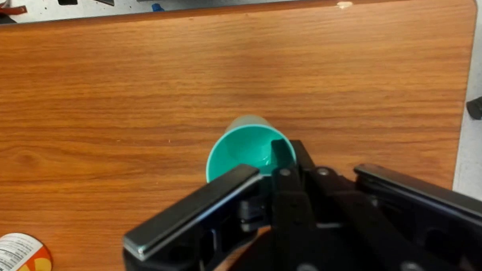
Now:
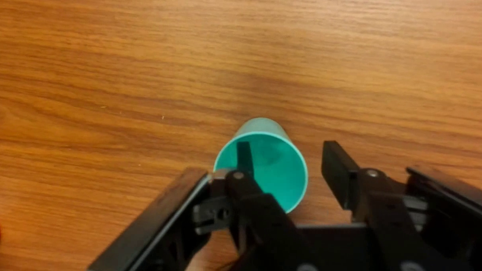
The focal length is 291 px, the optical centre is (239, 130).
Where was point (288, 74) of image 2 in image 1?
[267, 88]
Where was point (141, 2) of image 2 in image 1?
[134, 50]
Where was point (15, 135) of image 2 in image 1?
[50, 175]
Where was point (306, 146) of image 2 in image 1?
hidden
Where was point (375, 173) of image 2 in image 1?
on the gripper
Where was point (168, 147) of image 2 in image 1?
[178, 165]
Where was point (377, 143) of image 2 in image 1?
[351, 133]
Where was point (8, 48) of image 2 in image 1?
[32, 105]
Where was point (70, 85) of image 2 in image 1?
[88, 127]
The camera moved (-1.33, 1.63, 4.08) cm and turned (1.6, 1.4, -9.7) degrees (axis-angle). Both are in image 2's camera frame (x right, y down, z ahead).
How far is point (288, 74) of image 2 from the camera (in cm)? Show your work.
Match in image 1: (267, 88)
Lens distortion: small
Without the rotation = (267, 88) rotated by (-1.6, -1.4, 9.7) degrees = (266, 101)
Shift in y = 101 - 74 = 27 px
Pixels from centre = 101 - 130 = -29 px
Depth = (focal length * move down - pixels from centre * move ahead) / shift = (291 * 1.63 - (-29) * 4.08) / 27 = (474.33 - (-118.32)) / 27 = 592.65 / 27 = 21.9 cm
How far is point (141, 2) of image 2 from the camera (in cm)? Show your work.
Match in image 1: (134, 50)
Lens distortion: small
Without the rotation = (134, 50) rotated by (-1.6, -1.4, 9.7) degrees = (141, 41)
Shift in y = 41 - 2 = 39 px
Pixels from centre = 41 - 130 = -89 px
Depth = (focal length * move down - pixels from centre * move ahead) / shift = (291 * 1.63 - (-89) * 4.08) / 39 = (474.33 - (-363.12)) / 39 = 837.45 / 39 = 21.5 cm
